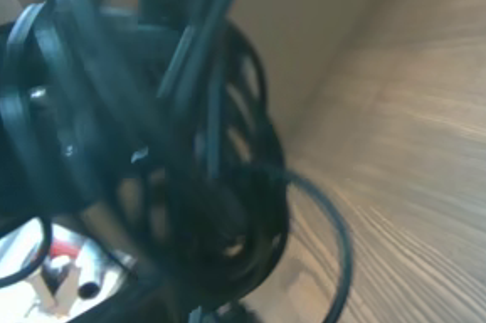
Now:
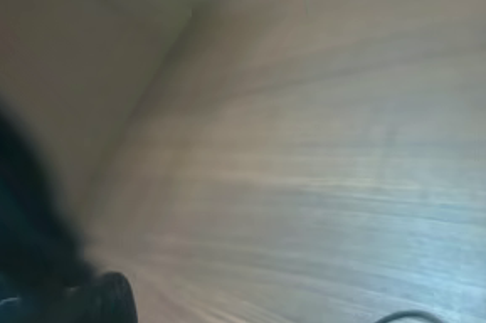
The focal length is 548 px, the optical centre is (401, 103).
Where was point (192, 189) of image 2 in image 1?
[394, 125]
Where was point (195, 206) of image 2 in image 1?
[395, 142]
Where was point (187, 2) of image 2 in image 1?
out of view
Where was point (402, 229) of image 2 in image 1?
out of view
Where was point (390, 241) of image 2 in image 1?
out of view
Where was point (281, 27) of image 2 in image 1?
out of view
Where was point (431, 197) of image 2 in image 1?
out of view
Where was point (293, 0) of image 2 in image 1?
out of view
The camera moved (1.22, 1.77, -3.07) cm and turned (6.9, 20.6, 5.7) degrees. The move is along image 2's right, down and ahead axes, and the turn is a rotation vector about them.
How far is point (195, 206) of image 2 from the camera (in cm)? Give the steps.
Match in image 1: (395, 142)
Lens distortion: small
Corrected for the turn = (395, 142) rotated by (-6.9, -20.6, -5.7) degrees = (194, 226)
Disparity in y = 226 − 206 = 20 px
Pixels from centre = 226 − 103 = 123 px
Depth = (focal length × move down − pixels from centre × move ahead) / disparity = (548 × 1.77 − 123 × (-3.07)) / 20 = (969.96 − (-377.61)) / 20 = 1347.57 / 20 = 67.4 cm
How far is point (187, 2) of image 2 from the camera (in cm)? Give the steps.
Match in image 1: out of view, so can't triangulate
Depth ≈ 107.5 cm
